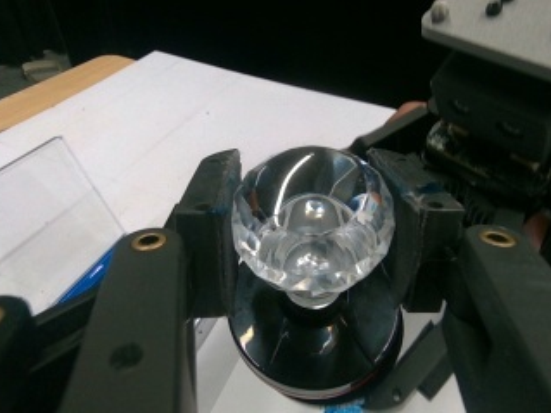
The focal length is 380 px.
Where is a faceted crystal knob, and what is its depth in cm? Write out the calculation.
Location: (313, 215)
Edges: (257, 274), (367, 164)
Size in the image = √((367 - 257)² + (274 - 164)²) = 156 px
Physical size ≈ 4.0 cm
Depth = focal length · physical size / size in the image = 380 · 4.0 / 156 = 9.7 cm
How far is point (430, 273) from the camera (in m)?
0.09
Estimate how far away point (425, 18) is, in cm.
11.6
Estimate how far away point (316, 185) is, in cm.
9.8
